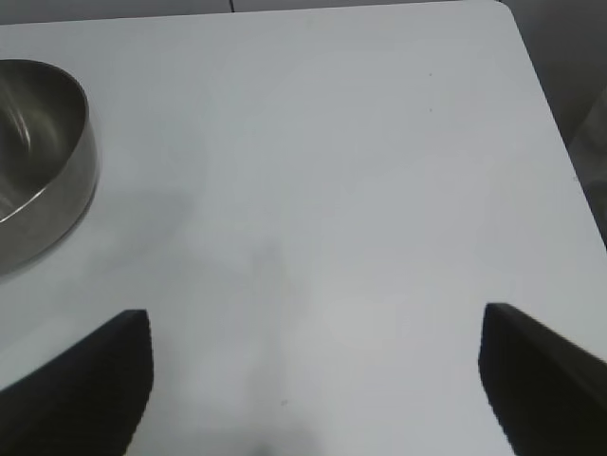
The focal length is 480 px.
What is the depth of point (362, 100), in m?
0.496
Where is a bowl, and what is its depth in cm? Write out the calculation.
Position in the image: (47, 144)
Edges: (48, 65), (48, 246)
Apparent size = 246 - 65 = 181 px
True size ≈ 15.5 cm
Depth = focal length * true size / apparent size = 480 * 15.5 / 181 = 41.1 cm
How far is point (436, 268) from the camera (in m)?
0.368
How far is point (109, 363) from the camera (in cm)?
9.9
